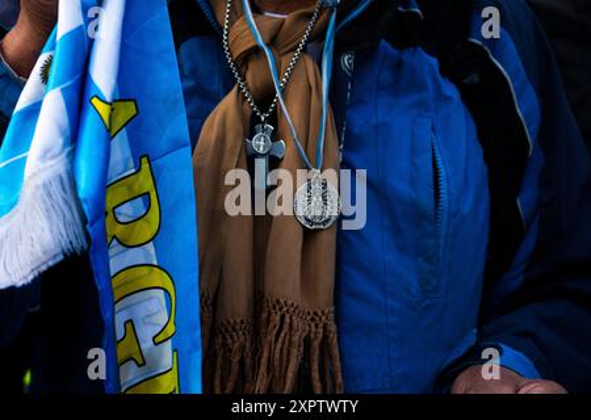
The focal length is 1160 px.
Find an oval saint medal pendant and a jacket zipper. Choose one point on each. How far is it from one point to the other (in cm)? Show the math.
Oval saint medal pendant: pixel (317, 202), depth ~ 133.1 cm
Jacket zipper: pixel (439, 189), depth ~ 140.6 cm
Gap across the image ~ 15.1 cm
Depth gap = 140.6 - 133.1 = 7.5 cm
Total distance = sqrt(gap across the image**2 + depth gap**2) = sqrt(15.1**2 + 7.5**2) = 16.9 cm
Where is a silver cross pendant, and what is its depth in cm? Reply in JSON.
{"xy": [264, 152], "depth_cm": 133.2}
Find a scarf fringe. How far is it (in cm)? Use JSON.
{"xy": [272, 351], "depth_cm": 130.0}
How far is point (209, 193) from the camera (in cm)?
130.8
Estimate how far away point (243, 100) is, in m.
1.350
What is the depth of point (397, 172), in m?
1.395
